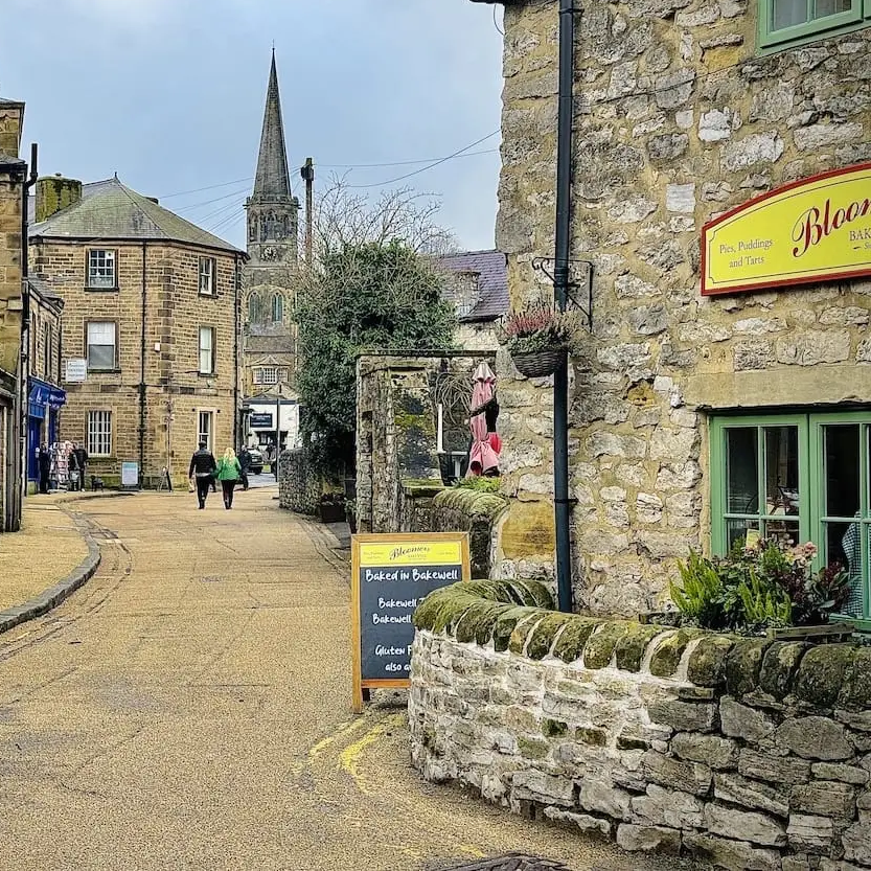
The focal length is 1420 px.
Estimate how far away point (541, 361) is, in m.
9.117
